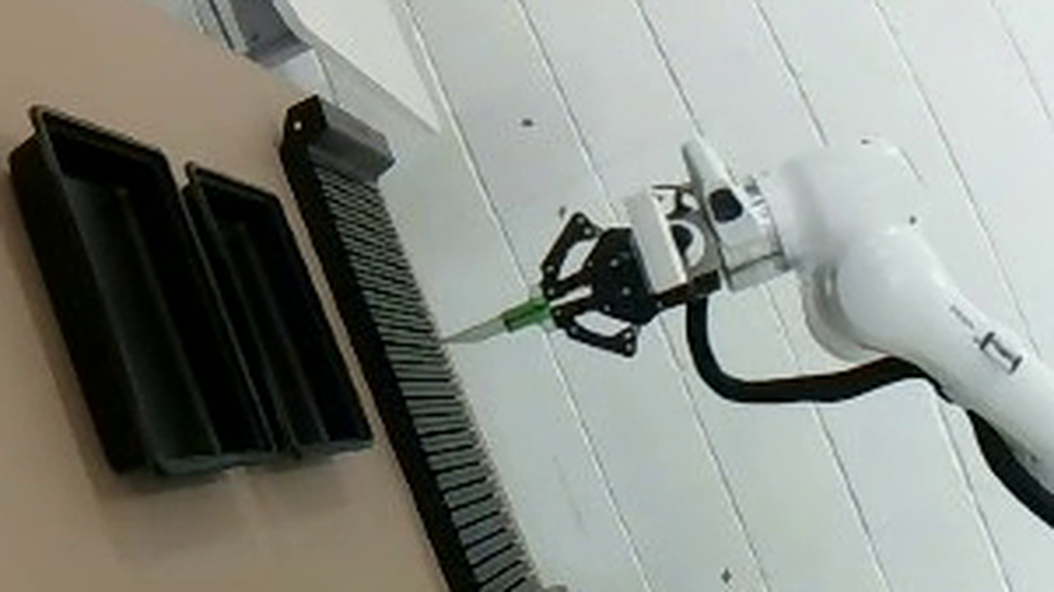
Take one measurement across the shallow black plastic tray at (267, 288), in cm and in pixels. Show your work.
Actual span ≈ 18.5 cm
Opposite edges: (222, 176), (330, 450)
Span in pixels = sqrt((330 - 222)^2 + (450 - 176)^2) = 295 px
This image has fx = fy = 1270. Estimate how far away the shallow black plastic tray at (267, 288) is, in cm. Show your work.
Depth = focal length * actual span / span in pixels = 1270 * 18.5 / 295 = 79.6 cm
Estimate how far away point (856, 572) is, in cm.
205.2
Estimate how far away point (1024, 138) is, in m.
1.979
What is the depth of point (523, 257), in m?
2.187
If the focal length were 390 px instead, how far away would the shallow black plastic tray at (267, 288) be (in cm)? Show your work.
Depth = focal length * actual span / span in pixels = 390 * 18.5 / 295 = 24.5 cm
